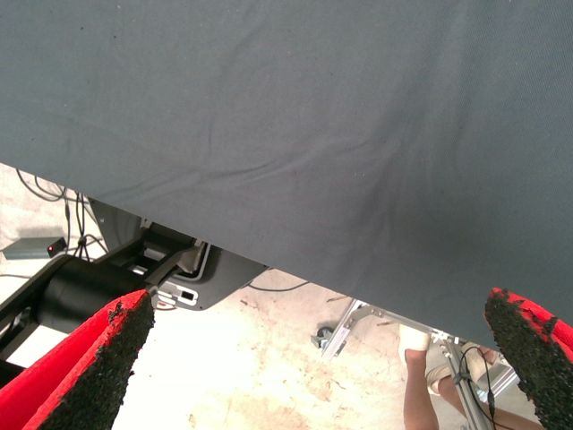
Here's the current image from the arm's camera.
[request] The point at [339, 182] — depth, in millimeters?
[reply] 294 millimeters
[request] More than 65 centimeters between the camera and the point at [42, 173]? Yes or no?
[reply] no
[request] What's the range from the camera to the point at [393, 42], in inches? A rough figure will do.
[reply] 10 inches
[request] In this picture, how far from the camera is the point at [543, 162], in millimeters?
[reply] 271 millimeters
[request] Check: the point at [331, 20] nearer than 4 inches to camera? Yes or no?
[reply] no
